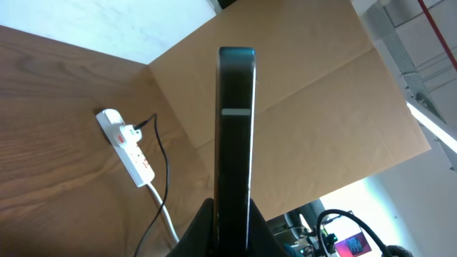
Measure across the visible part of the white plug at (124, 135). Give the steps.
Real span: about 20.9 cm
Edges: (109, 109), (151, 180)
Span in the image = sqrt((151 - 109)^2 + (180 - 109)^2) = 82 px
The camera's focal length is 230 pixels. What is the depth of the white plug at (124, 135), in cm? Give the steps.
Depth = focal length * real span / span in the image = 230 * 20.9 / 82 = 58.6 cm
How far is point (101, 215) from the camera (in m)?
0.44
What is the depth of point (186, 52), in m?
0.96
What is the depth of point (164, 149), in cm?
78.8
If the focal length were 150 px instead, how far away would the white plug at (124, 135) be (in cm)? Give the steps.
Depth = focal length * real span / span in the image = 150 * 20.9 / 82 = 38.2 cm
